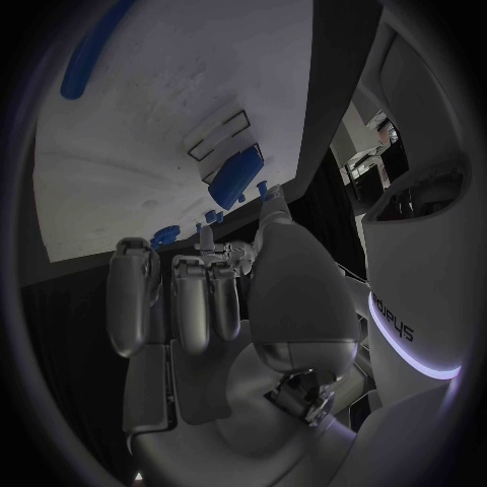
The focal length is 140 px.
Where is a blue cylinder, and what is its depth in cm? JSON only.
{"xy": [238, 171], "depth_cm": 12.9}
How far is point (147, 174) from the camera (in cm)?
11.2
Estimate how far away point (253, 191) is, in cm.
28.6
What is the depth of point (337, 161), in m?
1.145
